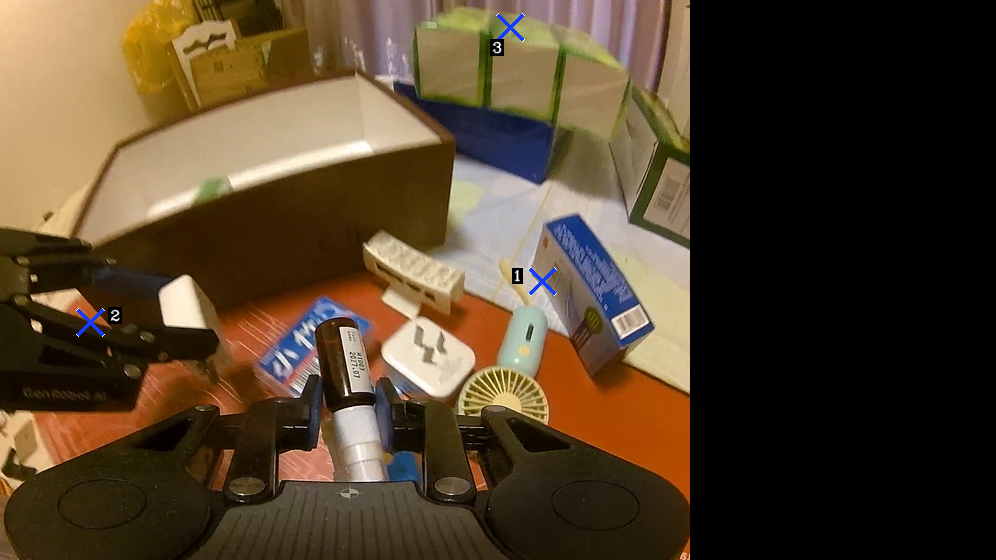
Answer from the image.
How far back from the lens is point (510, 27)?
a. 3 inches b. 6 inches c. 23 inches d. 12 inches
d
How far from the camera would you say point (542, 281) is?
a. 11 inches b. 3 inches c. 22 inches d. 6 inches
a
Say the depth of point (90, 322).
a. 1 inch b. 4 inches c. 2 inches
b
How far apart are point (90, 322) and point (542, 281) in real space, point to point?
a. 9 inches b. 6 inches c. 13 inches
c
